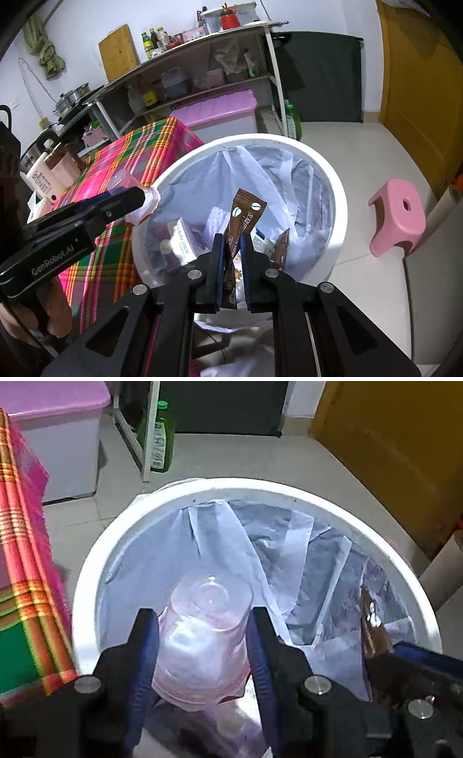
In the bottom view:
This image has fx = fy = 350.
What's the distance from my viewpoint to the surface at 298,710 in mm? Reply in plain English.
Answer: The depth is 78 millimeters.
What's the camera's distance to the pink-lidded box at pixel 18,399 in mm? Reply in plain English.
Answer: Estimated at 648 millimeters.
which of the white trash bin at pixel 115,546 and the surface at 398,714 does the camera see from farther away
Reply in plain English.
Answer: The white trash bin at pixel 115,546 is further.
